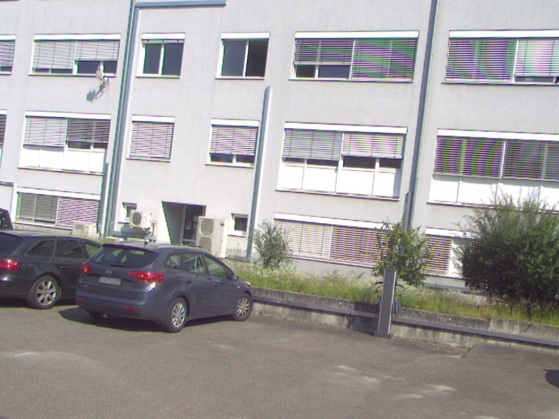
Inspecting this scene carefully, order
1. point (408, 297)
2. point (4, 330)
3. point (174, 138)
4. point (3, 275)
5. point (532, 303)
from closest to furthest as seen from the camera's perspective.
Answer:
point (4, 330), point (3, 275), point (532, 303), point (408, 297), point (174, 138)

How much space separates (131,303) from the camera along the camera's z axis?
8986mm

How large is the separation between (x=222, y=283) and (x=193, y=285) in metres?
1.07

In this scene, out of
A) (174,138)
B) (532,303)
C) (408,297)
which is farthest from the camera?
(174,138)

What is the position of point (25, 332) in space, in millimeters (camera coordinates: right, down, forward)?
(-3684, 1726, 8084)

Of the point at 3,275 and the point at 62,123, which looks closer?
the point at 3,275

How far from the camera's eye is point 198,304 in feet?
34.0

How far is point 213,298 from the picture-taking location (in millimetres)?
10877

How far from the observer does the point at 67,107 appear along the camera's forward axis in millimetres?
23176

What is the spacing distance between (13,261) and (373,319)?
749 centimetres

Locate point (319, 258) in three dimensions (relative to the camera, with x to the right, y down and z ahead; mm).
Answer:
(1387, 1604, 18922)

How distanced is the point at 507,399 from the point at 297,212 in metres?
12.5

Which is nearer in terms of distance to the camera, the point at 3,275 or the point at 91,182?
the point at 3,275

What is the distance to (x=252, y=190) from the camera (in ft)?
65.6

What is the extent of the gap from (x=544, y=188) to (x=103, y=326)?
13.5 m

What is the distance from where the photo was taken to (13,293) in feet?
33.4

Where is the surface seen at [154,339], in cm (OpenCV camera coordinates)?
(-196, 198, 869)

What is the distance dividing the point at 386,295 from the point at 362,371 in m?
4.18

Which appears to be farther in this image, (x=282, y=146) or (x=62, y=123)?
(x=62, y=123)

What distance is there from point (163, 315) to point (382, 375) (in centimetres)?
374

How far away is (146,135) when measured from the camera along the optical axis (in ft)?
71.7

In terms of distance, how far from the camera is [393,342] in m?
11.4

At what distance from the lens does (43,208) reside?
76.2ft
